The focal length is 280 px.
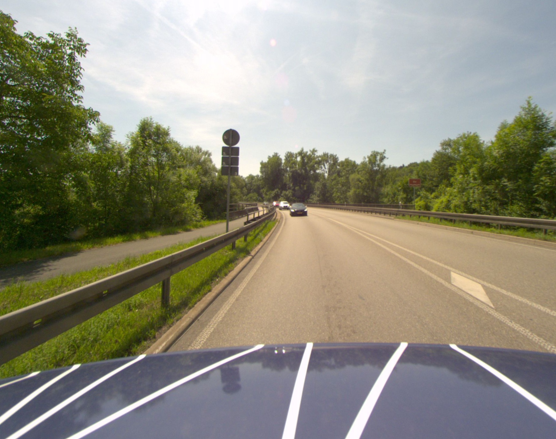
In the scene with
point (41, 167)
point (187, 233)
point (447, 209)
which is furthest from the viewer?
point (447, 209)

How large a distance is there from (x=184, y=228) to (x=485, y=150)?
17.4 metres

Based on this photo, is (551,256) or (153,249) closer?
(551,256)

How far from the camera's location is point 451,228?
1265cm

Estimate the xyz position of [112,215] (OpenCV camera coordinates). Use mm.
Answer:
(-6721, -203, 12518)

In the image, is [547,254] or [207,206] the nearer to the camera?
[547,254]

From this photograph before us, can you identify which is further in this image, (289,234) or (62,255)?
(289,234)

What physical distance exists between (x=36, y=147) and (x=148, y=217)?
6236mm

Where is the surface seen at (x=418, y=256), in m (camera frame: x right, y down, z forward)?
(4.13, 1.07, 7.76)

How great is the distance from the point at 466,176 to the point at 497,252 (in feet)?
40.1

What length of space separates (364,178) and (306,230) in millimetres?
35538

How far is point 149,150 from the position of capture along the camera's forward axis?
13.6m

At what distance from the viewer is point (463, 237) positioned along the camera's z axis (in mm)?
10654

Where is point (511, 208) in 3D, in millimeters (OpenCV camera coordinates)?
(11197, -514, 12073)

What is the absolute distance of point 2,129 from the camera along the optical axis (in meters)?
8.22

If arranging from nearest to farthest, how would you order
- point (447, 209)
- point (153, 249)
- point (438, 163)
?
point (153, 249) → point (447, 209) → point (438, 163)

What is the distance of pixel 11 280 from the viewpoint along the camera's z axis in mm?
6836

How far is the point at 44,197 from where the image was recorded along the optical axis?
959cm

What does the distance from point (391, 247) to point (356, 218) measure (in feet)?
45.5

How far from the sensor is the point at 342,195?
222 ft

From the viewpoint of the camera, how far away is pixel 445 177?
37159mm

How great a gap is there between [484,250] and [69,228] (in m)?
13.5

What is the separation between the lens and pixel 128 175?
1360cm
